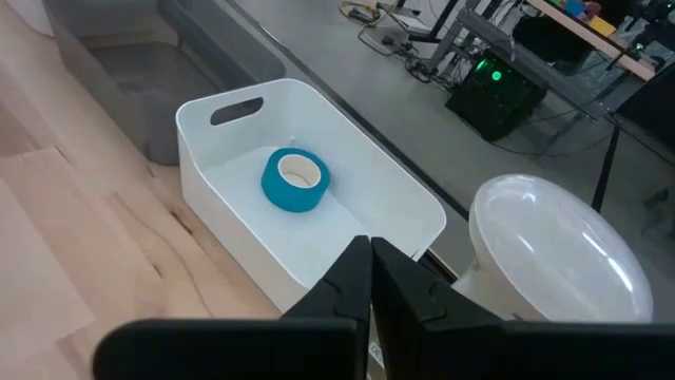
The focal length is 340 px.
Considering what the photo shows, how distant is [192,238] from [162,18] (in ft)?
0.990

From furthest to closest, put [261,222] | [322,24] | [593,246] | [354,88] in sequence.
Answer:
[322,24]
[354,88]
[261,222]
[593,246]

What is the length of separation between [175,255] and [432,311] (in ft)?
0.804

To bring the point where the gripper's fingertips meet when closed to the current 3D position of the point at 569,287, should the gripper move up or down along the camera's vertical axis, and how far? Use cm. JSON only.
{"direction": "down", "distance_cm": 2.2}

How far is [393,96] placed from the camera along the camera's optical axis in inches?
95.77

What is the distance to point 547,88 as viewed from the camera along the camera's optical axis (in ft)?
7.554

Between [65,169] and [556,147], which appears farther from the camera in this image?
[556,147]

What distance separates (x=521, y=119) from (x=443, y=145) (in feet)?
2.264

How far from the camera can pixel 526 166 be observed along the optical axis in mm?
2532

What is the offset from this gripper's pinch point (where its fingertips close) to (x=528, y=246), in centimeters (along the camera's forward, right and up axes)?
(4.6, 7.6, -0.6)

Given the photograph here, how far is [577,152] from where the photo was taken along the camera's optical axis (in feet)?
10.178

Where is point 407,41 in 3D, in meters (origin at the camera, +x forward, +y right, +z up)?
(3.123, 0.632, 1.367)

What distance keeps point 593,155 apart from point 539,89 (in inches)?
57.56

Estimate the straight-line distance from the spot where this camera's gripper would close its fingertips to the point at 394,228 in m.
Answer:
0.217

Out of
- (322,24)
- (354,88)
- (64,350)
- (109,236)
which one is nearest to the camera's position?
(64,350)

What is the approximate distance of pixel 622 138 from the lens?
3776 millimetres

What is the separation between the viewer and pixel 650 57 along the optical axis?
2247mm

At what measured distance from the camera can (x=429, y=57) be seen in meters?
3.038

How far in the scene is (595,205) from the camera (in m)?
2.594

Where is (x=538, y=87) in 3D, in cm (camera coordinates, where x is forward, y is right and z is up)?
(223.9, 131.3, 68.6)

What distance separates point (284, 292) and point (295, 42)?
8.066ft

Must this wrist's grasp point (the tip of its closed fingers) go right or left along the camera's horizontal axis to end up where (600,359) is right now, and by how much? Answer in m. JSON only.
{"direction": "right", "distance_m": 0.017}

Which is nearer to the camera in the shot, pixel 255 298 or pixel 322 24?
pixel 255 298

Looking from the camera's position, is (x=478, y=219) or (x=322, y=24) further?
(x=322, y=24)

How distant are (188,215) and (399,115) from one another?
2.141m

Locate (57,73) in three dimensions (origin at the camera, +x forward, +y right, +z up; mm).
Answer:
(326, -269, 113)

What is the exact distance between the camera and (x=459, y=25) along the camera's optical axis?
2.580 m
